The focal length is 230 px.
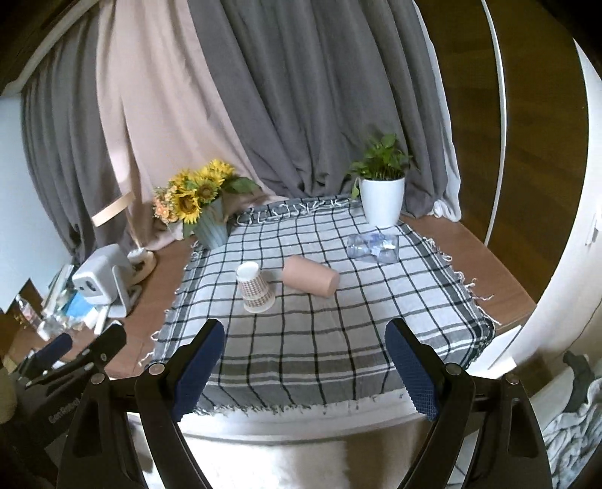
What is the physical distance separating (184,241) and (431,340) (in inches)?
34.70

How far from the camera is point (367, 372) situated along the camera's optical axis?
13.27 inches

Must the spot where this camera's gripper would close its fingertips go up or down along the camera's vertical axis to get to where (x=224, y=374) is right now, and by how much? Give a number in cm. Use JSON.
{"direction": "down", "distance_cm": 17.4}

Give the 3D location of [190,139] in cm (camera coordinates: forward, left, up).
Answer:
(63.7, 38.0, 39.7)

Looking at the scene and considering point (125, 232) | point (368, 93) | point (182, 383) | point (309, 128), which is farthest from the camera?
point (125, 232)

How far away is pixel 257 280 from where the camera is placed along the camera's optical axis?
1.473 feet

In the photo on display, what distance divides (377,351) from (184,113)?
84.0 cm

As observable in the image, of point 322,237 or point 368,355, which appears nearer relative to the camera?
point 368,355

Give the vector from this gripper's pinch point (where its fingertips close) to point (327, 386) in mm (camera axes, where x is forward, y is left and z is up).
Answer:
(223, -40, -185)

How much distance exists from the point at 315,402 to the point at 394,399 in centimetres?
18.2

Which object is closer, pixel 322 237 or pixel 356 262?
pixel 356 262

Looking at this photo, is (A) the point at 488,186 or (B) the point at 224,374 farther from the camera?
(A) the point at 488,186

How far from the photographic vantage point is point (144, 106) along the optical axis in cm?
50.5

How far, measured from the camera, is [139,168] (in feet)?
2.131

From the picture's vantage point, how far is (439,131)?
0.517 m

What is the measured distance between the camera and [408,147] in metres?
0.608

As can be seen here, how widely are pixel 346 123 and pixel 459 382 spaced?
779 millimetres

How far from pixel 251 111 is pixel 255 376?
0.692 m

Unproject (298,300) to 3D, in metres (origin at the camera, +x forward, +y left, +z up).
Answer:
(0.489, 0.011, -0.090)

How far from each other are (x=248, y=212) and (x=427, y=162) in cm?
62.5

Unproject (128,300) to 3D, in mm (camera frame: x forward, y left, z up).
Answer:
(523, 508, -123)

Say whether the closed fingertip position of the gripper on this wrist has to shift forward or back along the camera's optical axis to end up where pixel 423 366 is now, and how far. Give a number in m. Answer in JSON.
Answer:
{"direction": "back", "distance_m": 0.058}

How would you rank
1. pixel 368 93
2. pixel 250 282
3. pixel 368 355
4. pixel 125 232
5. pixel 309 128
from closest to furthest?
pixel 368 355, pixel 250 282, pixel 368 93, pixel 309 128, pixel 125 232

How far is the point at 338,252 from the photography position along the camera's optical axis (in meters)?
0.605

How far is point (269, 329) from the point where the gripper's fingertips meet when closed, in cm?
33.2

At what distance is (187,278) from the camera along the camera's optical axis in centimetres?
61.3

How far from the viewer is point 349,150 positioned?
72.5cm
